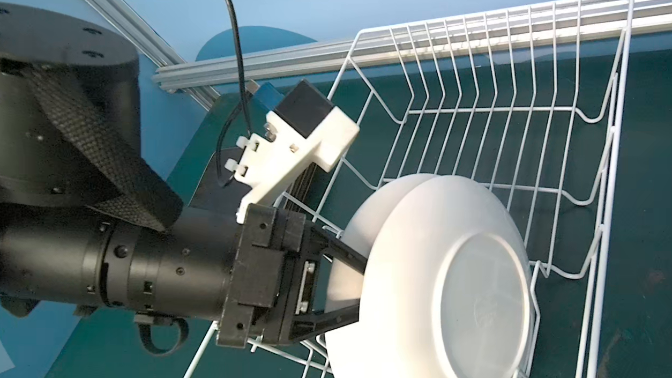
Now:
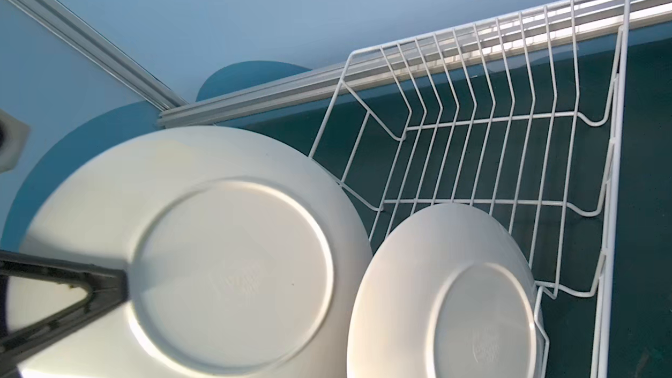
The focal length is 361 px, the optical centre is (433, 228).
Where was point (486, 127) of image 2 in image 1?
[487, 115]
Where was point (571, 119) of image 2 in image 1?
[569, 114]
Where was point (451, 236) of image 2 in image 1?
[458, 204]
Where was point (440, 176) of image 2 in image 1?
[440, 159]
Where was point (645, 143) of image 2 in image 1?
[634, 144]
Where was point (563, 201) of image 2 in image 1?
[558, 189]
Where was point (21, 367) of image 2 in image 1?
moved
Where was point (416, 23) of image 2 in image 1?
[427, 7]
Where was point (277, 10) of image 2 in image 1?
out of view
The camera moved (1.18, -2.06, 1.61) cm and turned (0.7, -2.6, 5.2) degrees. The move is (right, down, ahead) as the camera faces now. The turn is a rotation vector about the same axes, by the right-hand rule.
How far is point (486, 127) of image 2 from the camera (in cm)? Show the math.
Same point in image 1: (487, 115)
Lens distortion: small, but non-square pixels can throw off triangulation
Depth by eye ~ 46.6 cm
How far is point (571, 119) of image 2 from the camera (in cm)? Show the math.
Same point in image 1: (569, 114)
Lens distortion: small, but non-square pixels can throw off triangulation
Depth by eye ~ 42.2 cm
